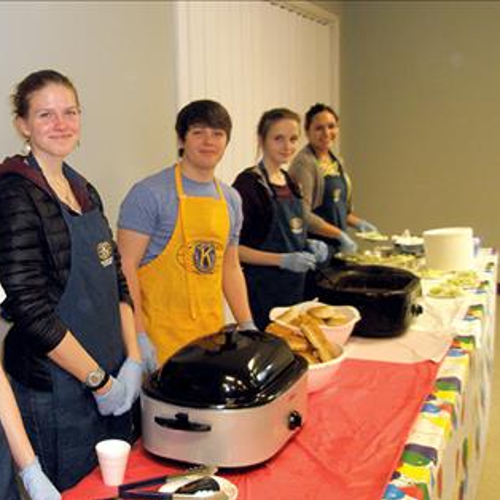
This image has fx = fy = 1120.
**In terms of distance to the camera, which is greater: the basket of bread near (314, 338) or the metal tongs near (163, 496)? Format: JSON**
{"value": "basket of bread"}

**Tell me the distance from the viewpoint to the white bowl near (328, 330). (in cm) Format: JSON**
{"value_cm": 346.3}

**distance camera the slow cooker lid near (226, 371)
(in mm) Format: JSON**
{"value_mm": 2697}

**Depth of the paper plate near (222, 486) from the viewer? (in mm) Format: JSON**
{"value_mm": 2604}

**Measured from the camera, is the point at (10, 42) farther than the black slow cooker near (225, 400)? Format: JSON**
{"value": true}

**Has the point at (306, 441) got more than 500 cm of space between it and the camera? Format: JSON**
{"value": false}

